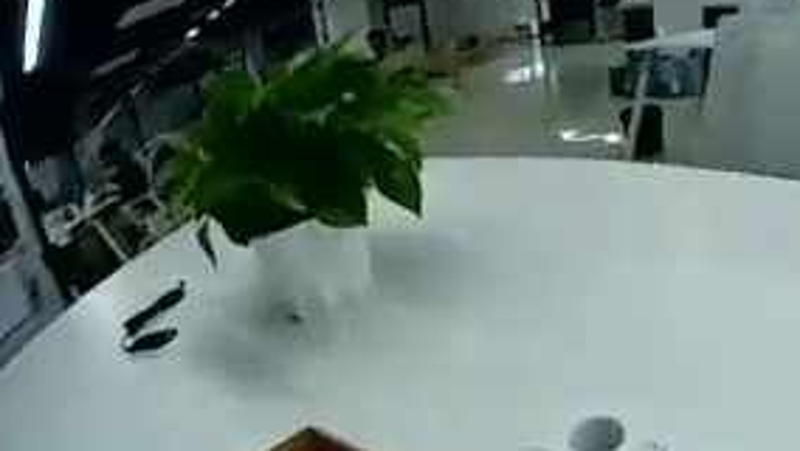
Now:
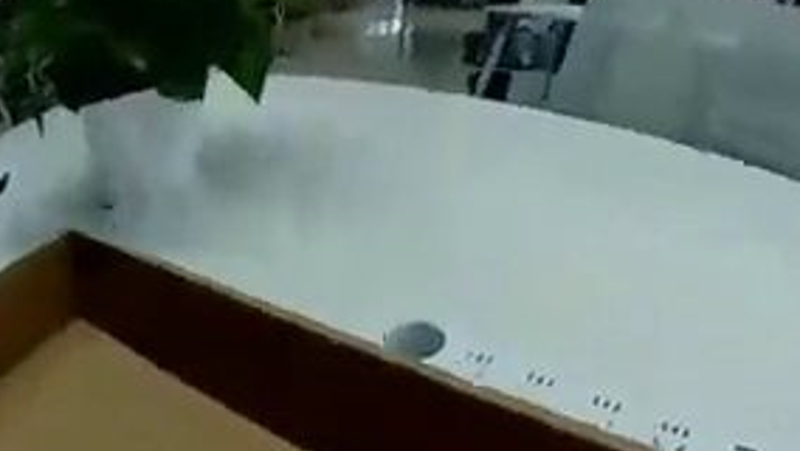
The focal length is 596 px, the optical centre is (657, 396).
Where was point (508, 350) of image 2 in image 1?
[678, 437]
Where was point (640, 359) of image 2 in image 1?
[794, 434]
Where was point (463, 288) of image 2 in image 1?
[633, 379]
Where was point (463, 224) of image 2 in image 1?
[628, 309]
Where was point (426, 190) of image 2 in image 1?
[591, 275]
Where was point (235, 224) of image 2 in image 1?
[418, 327]
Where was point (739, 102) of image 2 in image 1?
out of view
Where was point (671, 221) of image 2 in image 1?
out of view
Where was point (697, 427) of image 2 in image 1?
out of view
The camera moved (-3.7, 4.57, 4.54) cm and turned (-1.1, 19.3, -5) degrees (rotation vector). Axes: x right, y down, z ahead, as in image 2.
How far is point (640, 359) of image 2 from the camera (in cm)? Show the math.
In image 1: (794, 434)
Lens distortion: small
Corrected for the turn = (794, 434) rotated by (1.1, -19.3, 5) degrees = (588, 425)
Disparity in y = 425 - 359 = 66 px
Pixels from centre = 425 - 396 = 29 px
Depth = (focal length * move down - pixels from centre * move ahead) / disparity = (596 * 4.57 - 29 * 4.54) / 66 = (2723.72 - 131.66) / 66 = 2592.06 / 66 = 39.3 cm
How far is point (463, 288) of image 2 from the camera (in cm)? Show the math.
In image 1: (633, 379)
Lens distortion: too large to triangulate
Depth by eye ≈ 40.7 cm
